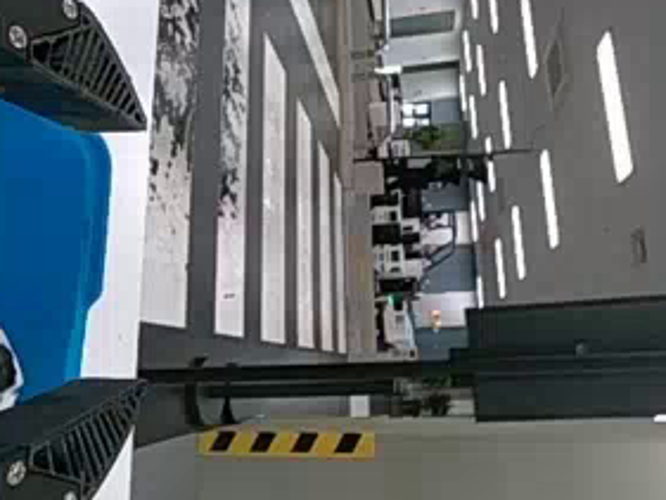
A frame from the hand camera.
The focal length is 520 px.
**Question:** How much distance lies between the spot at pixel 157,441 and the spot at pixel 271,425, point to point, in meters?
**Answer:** approximately 0.61 meters

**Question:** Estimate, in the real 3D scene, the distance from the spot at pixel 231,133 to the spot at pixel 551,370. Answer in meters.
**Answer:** approximately 2.21 meters

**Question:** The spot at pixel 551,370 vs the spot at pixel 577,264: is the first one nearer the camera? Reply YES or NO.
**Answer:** YES

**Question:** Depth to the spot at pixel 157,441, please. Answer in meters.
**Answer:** approximately 1.99 meters

